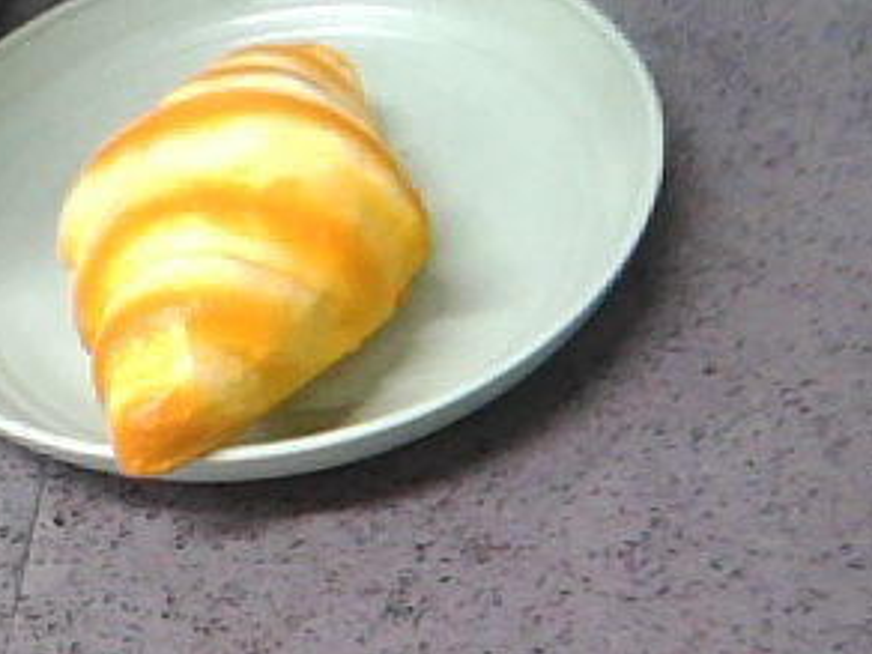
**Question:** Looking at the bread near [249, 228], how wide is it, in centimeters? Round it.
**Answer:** 8 centimeters wide.

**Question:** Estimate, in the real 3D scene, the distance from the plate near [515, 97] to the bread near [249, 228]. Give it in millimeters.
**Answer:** Straight line: 120 millimeters.

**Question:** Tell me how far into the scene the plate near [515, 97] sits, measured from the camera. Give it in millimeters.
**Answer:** Looks like 388 millimeters.

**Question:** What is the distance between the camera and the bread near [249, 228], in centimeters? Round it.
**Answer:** The bread near [249, 228] sits about 30 centimeters away.

